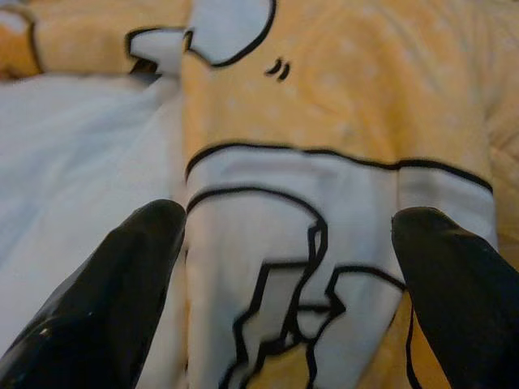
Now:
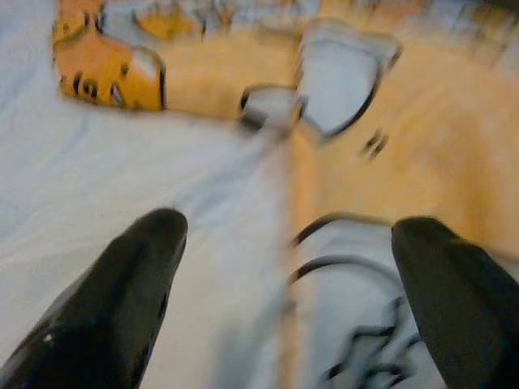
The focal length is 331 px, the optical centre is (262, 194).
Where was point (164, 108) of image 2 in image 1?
[41, 65]
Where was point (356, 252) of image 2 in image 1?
[254, 179]
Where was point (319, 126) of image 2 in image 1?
[210, 54]
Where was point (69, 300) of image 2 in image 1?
on the gripper
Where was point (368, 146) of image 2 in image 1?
[270, 75]
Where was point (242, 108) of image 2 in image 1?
[127, 54]
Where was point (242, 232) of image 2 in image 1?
[117, 175]
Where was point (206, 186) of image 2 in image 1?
[78, 135]
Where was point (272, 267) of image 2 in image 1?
hidden
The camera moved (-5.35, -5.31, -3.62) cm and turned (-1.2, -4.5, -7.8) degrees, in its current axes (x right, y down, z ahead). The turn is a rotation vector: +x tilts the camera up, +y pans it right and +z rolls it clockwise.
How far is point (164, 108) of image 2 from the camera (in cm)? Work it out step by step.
Match in image 1: (41, 65)
Lens distortion: small
With the camera's turn undone = (41, 65) rotated by (1.2, 4.5, 7.8) degrees = (94, 37)
Parallax in y = 37 - 108 = -71 px
Pixels from centre = 37 - 194 = -157 px
Depth = (focal length · move down - pixels from centre · move ahead) / parallax = (331 · (-5.31) - (-157) · (-3.62)) / (-71) = (-1757.61 - 568.34) / (-71) = -2325.95 / (-71) = 32.8 cm
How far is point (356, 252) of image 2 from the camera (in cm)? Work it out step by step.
Match in image 1: (254, 179)
Lens distortion: small
With the camera's turn undone = (254, 179) rotated by (1.2, 4.5, 7.8) degrees = (283, 173)
Parallax in y = 173 - 252 = -79 px
Pixels from centre = 173 - 194 = -21 px
Depth = (focal length · move down - pixels from centre · move ahead) / parallax = (331 · (-5.31) - (-21) · (-3.62)) / (-79) = (-1757.61 - 76.02) / (-79) = -1833.63 / (-79) = 23.2 cm
